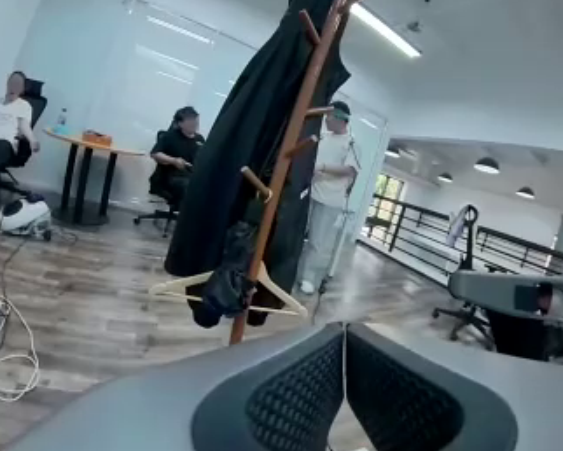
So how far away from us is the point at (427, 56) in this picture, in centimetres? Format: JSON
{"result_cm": 349.0}

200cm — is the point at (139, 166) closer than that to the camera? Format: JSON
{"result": false}

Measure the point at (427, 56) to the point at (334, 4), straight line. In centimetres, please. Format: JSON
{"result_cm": 438.1}

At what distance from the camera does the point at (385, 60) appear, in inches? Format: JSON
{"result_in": 154.7}

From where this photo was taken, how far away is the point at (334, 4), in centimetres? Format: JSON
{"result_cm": 53.9}

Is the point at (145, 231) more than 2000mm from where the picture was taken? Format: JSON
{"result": true}

